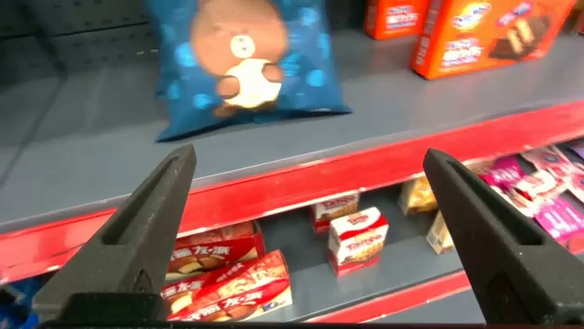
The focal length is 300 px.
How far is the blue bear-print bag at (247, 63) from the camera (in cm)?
29.3
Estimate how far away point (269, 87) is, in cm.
28.0
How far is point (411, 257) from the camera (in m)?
0.617
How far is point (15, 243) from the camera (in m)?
0.244
